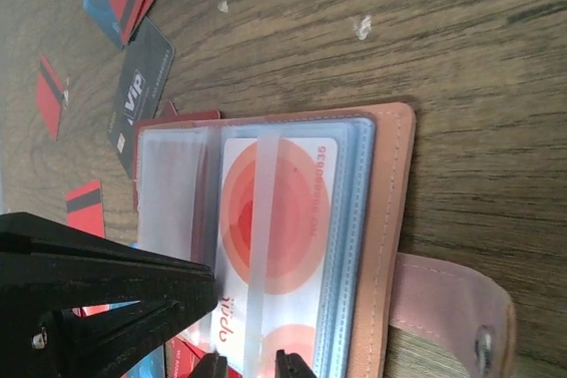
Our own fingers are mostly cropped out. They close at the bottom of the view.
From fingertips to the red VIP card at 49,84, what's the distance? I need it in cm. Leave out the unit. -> 38.6
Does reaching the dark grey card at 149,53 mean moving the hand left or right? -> left
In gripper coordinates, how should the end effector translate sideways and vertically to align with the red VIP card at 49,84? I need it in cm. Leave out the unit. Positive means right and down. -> -19.6, -4.4
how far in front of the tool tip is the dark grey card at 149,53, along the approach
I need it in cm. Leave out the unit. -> 16.7
